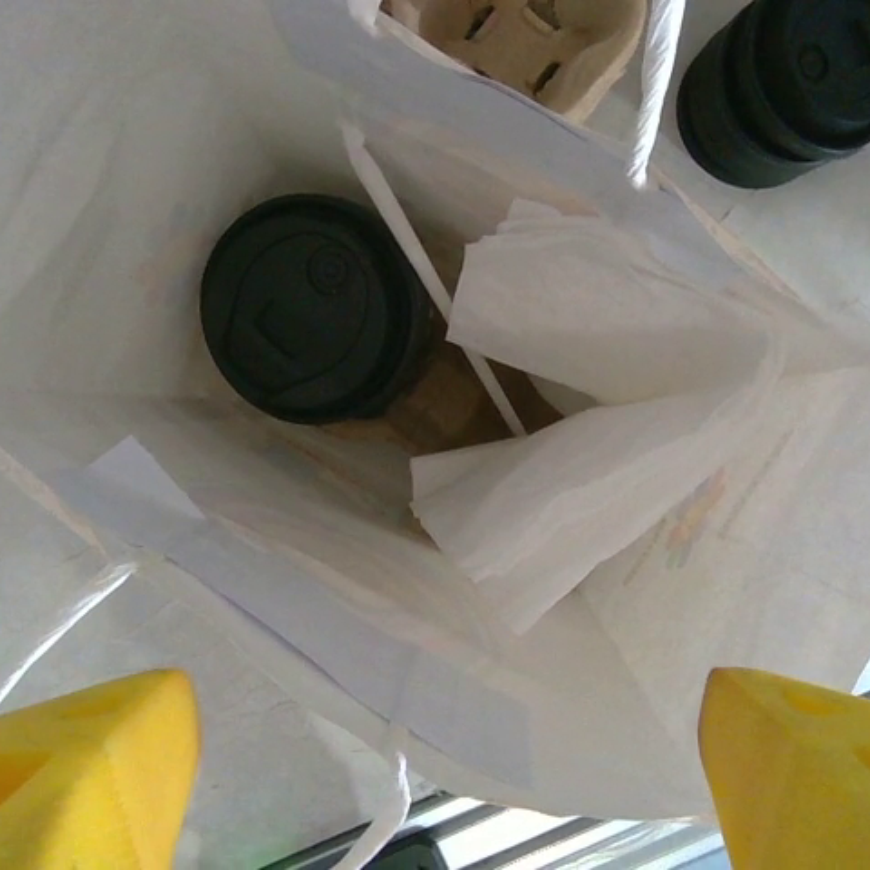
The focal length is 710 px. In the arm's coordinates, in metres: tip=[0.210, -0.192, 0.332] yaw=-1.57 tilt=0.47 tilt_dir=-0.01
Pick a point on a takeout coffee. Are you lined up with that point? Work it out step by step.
Takeout coffee: pixel (316, 309)
Spot straight below the gripper: (440, 554)
Error right in the picture ≈ -0.045 m
Error up in the picture ≈ 0.086 m
Picture right, in the arm's axes = (cos(yaw), sin(yaw)) = (cos(-1.57), sin(-1.57)) = (0.001, -1.000)
Picture up, in the arm's axes = (-sin(yaw), cos(yaw)) = (1.000, 0.001)
Move = error right × picture right + error up × picture up = -0.045 × (0.001, -1.000) + 0.086 × (1.000, 0.001) = (0.086, 0.045) m
New position = tip + move = (0.210, -0.192) + (0.086, 0.045) = (0.296, -0.147) m
Length of the move = √(0.086² + 0.045²) = 0.097 m
Lined up (within 0.02 m)? 0.097 ≥ 0.02, so no
